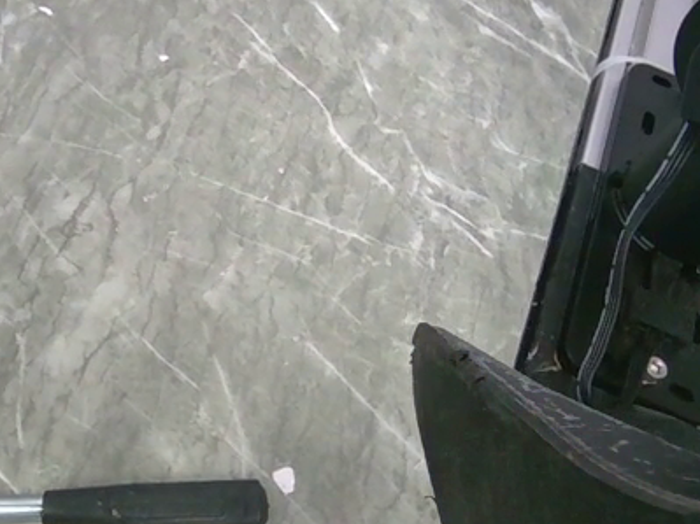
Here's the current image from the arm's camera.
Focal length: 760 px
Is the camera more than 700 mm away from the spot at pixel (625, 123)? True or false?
false
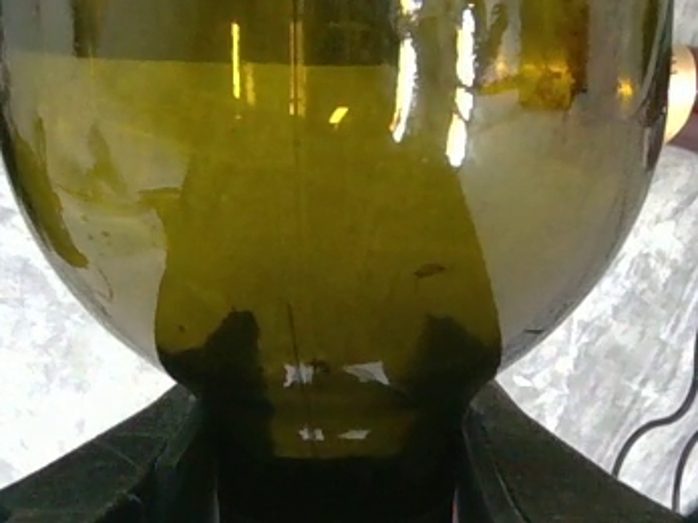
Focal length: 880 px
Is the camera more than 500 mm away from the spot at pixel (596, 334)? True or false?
false
